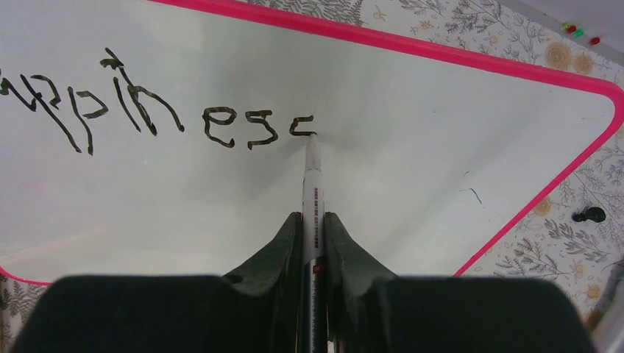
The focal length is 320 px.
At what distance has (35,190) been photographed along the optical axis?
0.21m

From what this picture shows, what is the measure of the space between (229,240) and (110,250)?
0.355 ft

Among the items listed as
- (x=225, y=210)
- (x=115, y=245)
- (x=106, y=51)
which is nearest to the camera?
(x=106, y=51)

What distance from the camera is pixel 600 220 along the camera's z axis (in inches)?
16.42

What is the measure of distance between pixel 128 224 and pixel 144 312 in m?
0.24

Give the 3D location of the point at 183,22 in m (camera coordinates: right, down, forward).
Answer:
(-0.056, -0.067, 0.134)

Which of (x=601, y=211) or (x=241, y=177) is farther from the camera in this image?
(x=601, y=211)

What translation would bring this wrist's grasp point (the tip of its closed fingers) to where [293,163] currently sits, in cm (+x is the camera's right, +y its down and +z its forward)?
(-1.2, -2.8, 4.1)

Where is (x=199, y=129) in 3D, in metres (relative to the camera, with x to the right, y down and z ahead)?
(-0.064, -0.028, 0.174)

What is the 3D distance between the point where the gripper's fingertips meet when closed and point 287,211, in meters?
0.08

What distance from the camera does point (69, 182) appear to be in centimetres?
20.8

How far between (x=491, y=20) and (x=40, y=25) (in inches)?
18.51

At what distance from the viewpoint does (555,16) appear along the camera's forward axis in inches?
17.23

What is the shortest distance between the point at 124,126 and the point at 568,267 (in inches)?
20.93

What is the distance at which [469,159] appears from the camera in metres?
0.18

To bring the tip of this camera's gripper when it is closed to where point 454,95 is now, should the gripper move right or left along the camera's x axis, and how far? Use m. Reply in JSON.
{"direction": "right", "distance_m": 0.069}

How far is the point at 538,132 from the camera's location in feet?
0.56

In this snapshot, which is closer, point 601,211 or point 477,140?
point 477,140

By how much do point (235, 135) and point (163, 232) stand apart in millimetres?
120

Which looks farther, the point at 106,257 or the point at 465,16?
the point at 465,16

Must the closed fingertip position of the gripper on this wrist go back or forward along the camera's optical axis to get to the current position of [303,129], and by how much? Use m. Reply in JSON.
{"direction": "forward", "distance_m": 0.023}

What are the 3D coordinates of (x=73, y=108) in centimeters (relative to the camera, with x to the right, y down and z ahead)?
(-12.8, -3.8, 16.6)

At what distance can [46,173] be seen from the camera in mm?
201

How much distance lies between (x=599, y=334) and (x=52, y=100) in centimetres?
61.3

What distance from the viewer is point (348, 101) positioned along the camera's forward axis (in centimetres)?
15.9

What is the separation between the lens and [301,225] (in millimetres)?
125

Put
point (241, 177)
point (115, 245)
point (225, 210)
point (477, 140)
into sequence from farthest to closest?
point (115, 245), point (225, 210), point (241, 177), point (477, 140)
